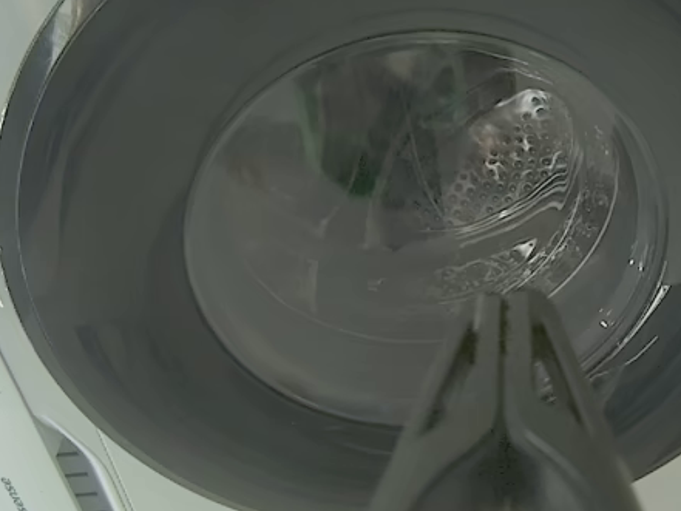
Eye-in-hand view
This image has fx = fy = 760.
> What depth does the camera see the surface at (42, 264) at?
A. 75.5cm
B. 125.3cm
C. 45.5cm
C
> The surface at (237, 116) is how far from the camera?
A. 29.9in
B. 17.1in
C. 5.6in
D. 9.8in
B
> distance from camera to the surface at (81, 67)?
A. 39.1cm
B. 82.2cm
A
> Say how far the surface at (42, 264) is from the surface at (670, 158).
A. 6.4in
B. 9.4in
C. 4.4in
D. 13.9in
D
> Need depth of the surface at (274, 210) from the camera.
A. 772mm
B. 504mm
B
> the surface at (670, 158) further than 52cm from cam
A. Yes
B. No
B
